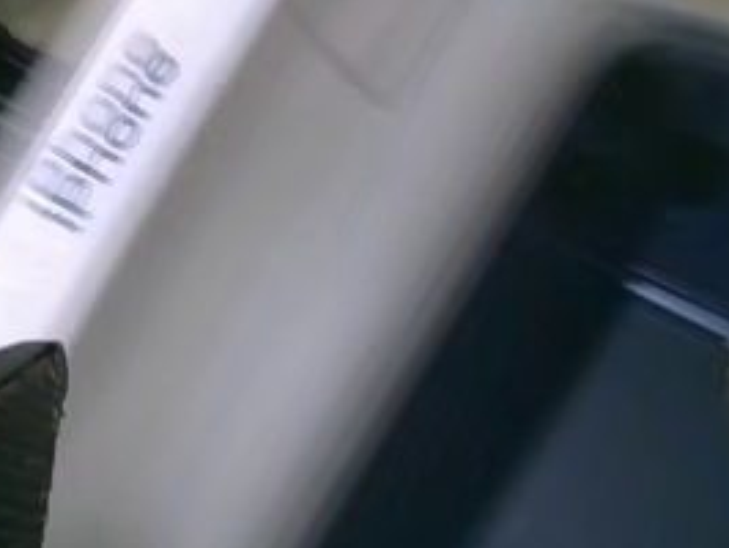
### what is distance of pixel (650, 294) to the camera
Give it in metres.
0.193

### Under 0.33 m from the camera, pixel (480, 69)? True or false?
true

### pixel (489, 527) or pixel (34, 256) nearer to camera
pixel (34, 256)

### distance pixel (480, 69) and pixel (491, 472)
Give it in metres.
0.079

